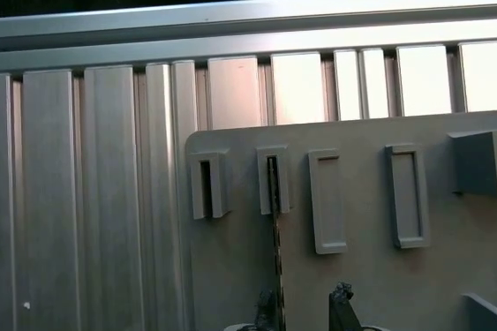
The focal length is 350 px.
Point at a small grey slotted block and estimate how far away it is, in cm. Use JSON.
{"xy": [406, 166], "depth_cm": 20.1}
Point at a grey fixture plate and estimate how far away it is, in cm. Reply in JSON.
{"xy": [482, 251], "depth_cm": 20.8}
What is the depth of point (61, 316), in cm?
21.2
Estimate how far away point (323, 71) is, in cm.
22.1
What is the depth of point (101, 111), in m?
0.22
